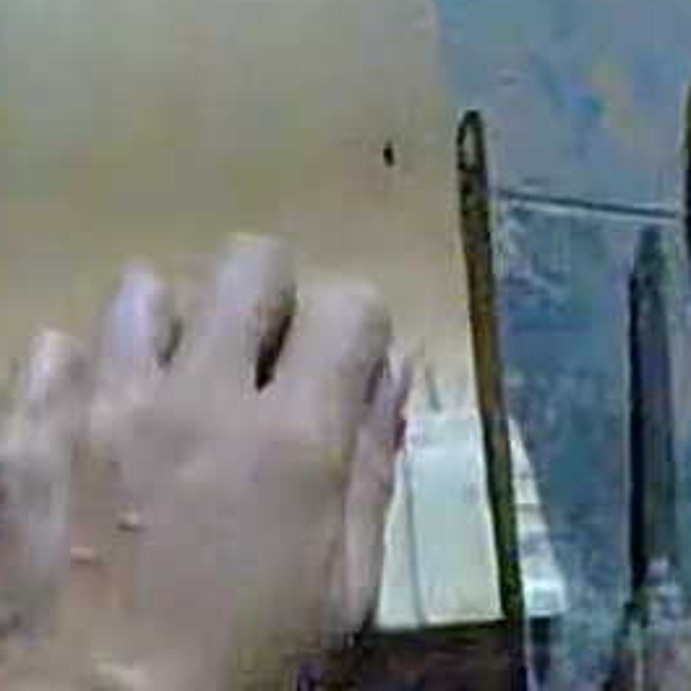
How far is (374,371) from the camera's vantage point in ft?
1.269

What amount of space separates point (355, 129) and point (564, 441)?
10.3cm

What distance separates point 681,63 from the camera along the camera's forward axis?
1.697ft

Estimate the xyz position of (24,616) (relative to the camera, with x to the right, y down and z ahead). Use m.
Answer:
(-0.068, 0.057, 0.364)

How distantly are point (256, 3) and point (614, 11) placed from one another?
4.63 inches

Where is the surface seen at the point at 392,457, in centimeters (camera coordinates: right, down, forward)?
(1.1, 2.5, 39.5)

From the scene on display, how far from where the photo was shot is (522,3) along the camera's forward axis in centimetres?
52.1

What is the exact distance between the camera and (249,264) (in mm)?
403

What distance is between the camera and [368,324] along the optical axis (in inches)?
15.27

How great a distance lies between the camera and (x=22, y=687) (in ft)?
1.169

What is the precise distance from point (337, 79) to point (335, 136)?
15 millimetres

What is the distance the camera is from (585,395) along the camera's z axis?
0.490 m

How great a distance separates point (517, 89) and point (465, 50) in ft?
0.061

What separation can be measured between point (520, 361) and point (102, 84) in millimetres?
137

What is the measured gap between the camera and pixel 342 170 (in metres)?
0.462

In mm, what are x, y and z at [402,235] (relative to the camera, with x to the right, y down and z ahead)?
(15, -28, 462)

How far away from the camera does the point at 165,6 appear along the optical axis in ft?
1.505
